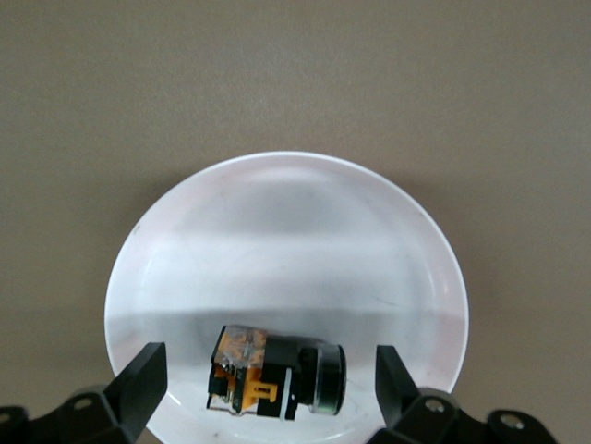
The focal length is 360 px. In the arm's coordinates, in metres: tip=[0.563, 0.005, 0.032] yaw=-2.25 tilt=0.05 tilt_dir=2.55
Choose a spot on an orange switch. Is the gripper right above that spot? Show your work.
Orange switch: pixel (274, 373)
Going straight down, the gripper lands at: (277, 320)
Error right in the image ≈ -0.001 m
Error up in the image ≈ -0.012 m
Image right, in the arm's axes = (cos(yaw), sin(yaw)) = (cos(-2.25), sin(-2.25)) = (-0.628, -0.778)
Image up, in the arm's axes = (-sin(yaw), cos(yaw)) = (0.778, -0.628)
Move = error right × image right + error up × image up = -0.001 × (-0.628, -0.778) + (-0.012) × (0.778, -0.628) = (-0.009, 0.008) m
Target = tip + move = (0.563, 0.005) + (-0.009, 0.008) = (0.554, 0.013) m
Distance to move = √((-0.009)² + 0.008²) = 0.012 m
Lined up (within 0.02 m)? 0.012 < 0.02, so yes
